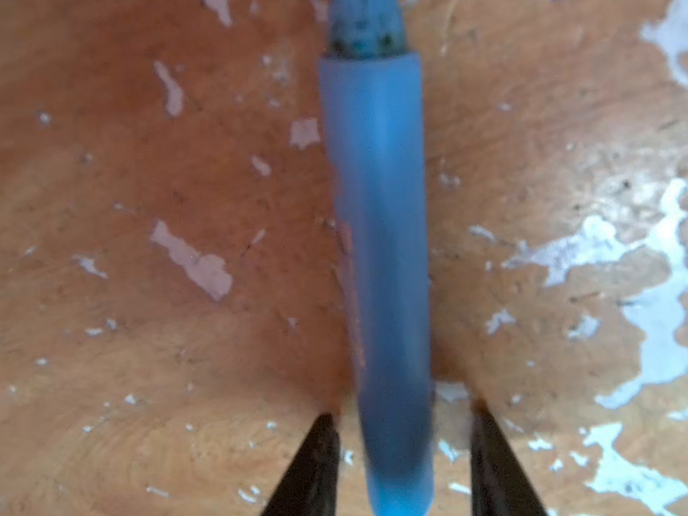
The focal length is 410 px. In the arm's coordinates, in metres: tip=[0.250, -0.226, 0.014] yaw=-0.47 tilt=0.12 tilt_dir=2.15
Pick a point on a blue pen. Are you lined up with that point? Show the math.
Blue pen: pixel (396, 353)
Where the gripper would land: (393, 438)
Offset right in the picture: about 0.001 m
Offset up in the picture: about 0.029 m
Picture right, in the arm's axes = (cos(yaw), sin(yaw)) = (cos(-0.47), sin(-0.47)) = (0.892, -0.453)
Picture up, in the arm's axes = (-sin(yaw), cos(yaw)) = (0.453, 0.892)
Move = offset right * picture right + offset up * picture up = 0.001 * (0.892, -0.453) + 0.029 * (0.453, 0.892) = (0.014, 0.025) m
Goal = tip + move = (0.250, -0.226) + (0.014, 0.025) = (0.264, -0.201) m
Distance to move = sqrt(0.014^2 + 0.025^2) = 0.029 m
Lined up (within 0.02 m)? 0.029 >= 0.02, so no
